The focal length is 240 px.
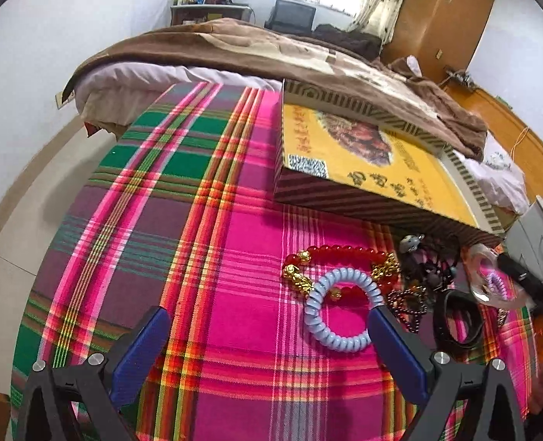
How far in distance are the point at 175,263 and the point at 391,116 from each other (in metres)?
0.385

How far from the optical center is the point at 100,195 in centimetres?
15.7

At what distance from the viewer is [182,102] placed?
0.913 feet

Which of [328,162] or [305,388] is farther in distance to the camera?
[328,162]

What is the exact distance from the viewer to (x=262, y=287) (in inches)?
5.56

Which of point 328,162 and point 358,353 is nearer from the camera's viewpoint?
point 358,353

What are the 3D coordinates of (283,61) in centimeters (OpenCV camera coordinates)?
(4.4, -55.9, 69.4)

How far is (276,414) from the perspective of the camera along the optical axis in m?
0.093

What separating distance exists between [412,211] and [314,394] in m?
0.164

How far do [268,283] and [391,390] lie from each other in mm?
111

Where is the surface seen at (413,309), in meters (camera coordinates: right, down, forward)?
(0.111, 0.067, 0.151)

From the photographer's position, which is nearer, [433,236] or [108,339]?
[108,339]

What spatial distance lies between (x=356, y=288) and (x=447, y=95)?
71.40 inches

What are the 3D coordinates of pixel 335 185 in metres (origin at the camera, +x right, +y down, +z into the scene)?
(0.047, -0.026, 0.170)

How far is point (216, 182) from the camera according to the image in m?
0.189

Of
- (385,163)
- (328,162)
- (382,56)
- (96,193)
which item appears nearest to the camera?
(96,193)

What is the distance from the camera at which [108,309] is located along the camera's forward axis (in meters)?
0.108

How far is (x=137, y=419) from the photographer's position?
0.074m

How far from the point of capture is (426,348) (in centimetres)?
6.5

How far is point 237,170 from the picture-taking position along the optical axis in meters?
0.206

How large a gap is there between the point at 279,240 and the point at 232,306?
5.9cm

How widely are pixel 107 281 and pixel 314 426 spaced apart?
149 mm

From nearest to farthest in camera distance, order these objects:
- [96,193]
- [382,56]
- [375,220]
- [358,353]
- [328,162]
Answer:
[358,353] < [96,193] < [375,220] < [328,162] < [382,56]
